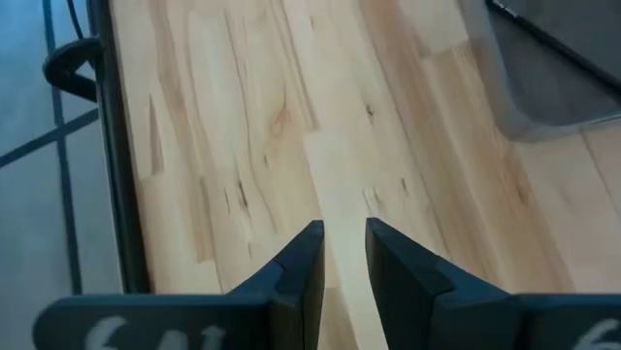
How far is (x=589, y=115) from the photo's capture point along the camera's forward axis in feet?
0.778

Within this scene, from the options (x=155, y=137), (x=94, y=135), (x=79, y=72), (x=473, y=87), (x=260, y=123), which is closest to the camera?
(x=473, y=87)

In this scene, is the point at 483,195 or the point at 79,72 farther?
the point at 79,72

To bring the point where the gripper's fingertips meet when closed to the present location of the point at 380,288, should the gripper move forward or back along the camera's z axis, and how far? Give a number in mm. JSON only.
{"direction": "back", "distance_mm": 21}

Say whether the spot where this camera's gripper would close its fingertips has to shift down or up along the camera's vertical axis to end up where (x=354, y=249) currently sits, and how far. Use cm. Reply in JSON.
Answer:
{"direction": "down", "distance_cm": 4.6}

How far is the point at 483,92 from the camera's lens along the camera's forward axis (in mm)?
267

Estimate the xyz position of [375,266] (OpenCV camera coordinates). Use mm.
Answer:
(18, 26, 93)

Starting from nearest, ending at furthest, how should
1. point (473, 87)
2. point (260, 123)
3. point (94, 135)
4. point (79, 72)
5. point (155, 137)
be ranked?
point (473, 87) < point (260, 123) < point (155, 137) < point (79, 72) < point (94, 135)

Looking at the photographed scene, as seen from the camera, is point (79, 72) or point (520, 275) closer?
point (520, 275)

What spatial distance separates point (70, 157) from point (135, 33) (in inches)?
65.78

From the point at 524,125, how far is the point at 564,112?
6.5cm

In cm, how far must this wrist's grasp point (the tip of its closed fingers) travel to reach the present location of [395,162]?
19.0

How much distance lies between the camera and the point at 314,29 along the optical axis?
1.077 feet

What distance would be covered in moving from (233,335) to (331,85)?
0.989ft

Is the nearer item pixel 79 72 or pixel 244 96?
pixel 244 96

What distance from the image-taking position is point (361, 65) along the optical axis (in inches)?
12.07

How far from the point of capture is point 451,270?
6.8 centimetres

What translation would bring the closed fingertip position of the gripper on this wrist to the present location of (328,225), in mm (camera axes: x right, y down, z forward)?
(4, 25, 191)

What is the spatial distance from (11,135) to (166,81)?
7.331 ft

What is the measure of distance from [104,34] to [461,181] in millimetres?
476

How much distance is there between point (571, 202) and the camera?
23.7 centimetres

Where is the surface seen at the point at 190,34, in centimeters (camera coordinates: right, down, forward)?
(-15.2, -17.7, 38.6)

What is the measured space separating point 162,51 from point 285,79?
0.606ft

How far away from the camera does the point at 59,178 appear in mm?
1704

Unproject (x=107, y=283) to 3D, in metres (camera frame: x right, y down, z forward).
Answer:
(-1.005, 0.509, 1.516)

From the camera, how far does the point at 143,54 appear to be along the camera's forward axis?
410 millimetres

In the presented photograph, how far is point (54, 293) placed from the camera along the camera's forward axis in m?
1.630
